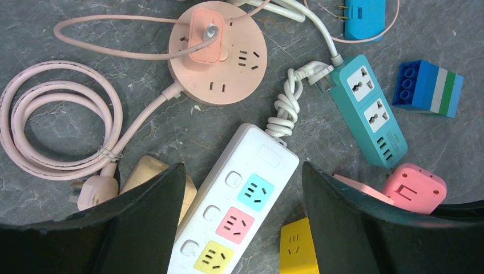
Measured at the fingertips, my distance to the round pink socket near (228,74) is 0.13 meters.
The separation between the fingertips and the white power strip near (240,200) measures 0.13 meters.
